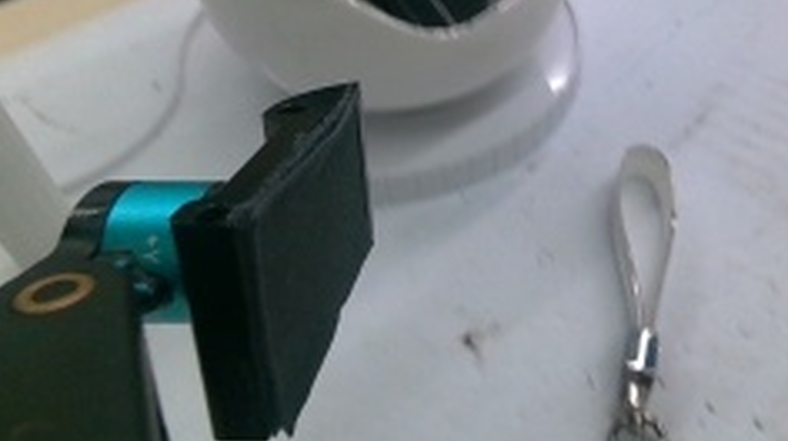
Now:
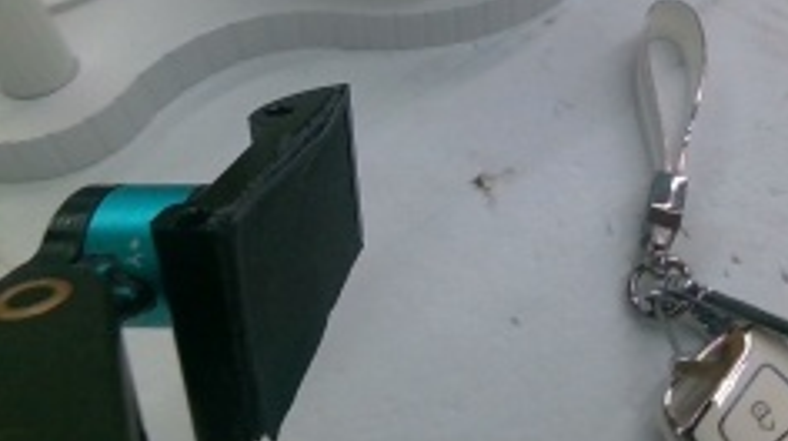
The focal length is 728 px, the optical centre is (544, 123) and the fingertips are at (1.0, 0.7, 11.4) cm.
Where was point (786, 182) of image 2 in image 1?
[756, 323]
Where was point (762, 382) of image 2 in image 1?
out of view
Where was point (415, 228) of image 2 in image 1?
[410, 391]
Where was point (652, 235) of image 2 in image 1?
[629, 392]
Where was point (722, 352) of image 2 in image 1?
out of view
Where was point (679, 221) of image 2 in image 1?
[652, 377]
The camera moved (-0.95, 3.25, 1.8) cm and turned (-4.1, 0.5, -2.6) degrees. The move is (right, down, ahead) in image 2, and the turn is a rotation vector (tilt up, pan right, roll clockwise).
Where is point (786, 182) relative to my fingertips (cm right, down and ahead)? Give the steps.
Match in image 1: (756, 323)
Lens distortion: small
Corrected for the turn = (756, 323) rotated by (4.1, -0.5, 2.6) degrees = (738, 277)
Disparity in y = 277 - 182 = 95 px
Pixels from centre = 277 - 123 = 154 px
Depth = (focal length · move down - pixels from centre · move ahead) / disparity = (728 · 3.25 - 154 · 1.8) / 95 = (2366 - 277.2) / 95 = 2088.8 / 95 = 22.0 cm
Right of the camera = (x - centre x) · depth / focal length = (786 - 544) · 22.0 / 728 = 7.3 cm
Down from the camera = (y - centre y) · depth / focal length = (182 - 123) · 22.0 / 728 = 1.8 cm
Offset = (right, down, depth) - fingertips = (7.3, 1.8, 22.0) - (1.0, 0.7, 11.4) = (6.3, 1.1, 10.6) cm
Between the fingers? no
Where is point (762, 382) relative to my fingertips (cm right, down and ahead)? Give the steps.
Match in image 1: out of view, so can't triangulate
Estimated depth ≈ 15.9 cm
Right of the camera = (x - centre x) · depth / focal length = (762 - 544) · 15.9 / 728 = 4.8 cm
Down from the camera = (y - centre y) · depth / focal length = (382 - 123) · 15.9 / 728 = 5.7 cm
Offset = (right, down, depth) - fingertips = (4.8, 5.7, 15.9) - (1.0, 0.7, 11.4) = (3.8, 5.0, 4.5) cm
Between the fingers? no
